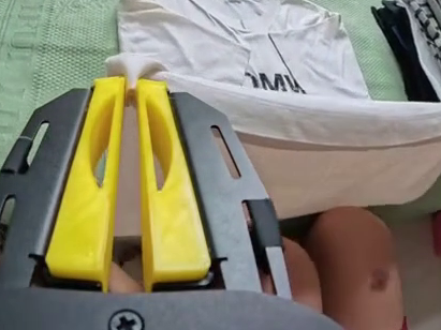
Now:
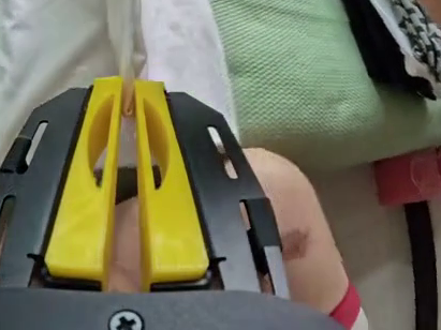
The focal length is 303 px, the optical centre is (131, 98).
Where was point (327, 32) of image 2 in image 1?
[384, 96]
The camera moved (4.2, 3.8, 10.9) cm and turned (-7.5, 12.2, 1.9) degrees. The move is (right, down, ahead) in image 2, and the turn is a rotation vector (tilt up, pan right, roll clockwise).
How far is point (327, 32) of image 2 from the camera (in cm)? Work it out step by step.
Same point in image 1: (384, 96)
Lens distortion: too large to triangulate
Depth by eye ≈ 53.5 cm
